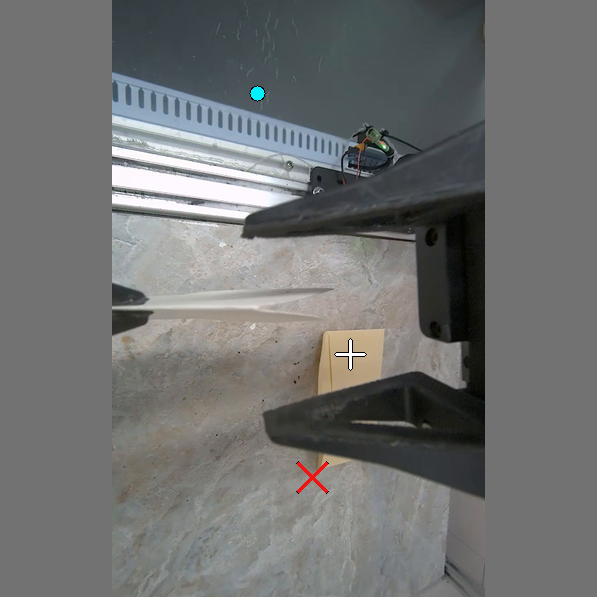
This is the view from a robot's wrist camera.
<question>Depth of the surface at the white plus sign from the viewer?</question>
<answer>44.2cm</answer>
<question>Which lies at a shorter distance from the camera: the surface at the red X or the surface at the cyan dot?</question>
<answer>the surface at the cyan dot</answer>
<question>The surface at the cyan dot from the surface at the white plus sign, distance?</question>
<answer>37.0cm</answer>
